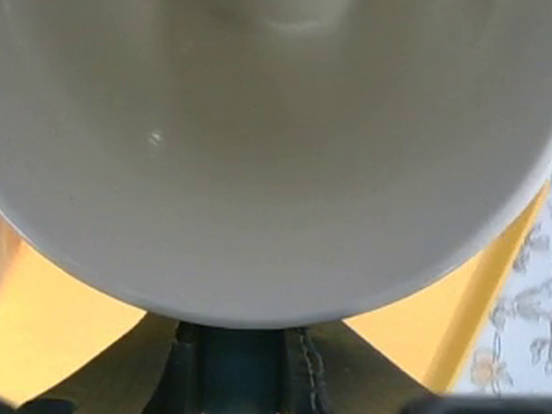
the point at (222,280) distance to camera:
10.8cm
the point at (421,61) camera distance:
11.9cm
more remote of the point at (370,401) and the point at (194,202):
the point at (194,202)
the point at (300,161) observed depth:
12.2cm
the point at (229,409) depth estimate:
11.7cm
